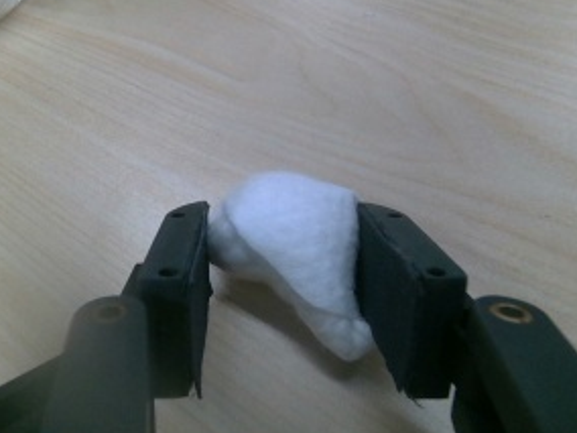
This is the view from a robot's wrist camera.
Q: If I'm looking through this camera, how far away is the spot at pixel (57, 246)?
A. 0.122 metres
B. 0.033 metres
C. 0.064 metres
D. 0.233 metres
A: A
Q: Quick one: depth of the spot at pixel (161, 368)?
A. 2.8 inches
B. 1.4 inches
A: A
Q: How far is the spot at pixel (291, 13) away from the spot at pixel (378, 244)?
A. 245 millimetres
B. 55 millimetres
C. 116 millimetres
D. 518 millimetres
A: C
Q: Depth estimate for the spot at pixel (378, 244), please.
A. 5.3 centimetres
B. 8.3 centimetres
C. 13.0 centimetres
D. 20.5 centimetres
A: B
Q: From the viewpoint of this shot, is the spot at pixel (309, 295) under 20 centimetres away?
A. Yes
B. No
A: A
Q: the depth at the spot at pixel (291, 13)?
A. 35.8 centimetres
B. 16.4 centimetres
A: B
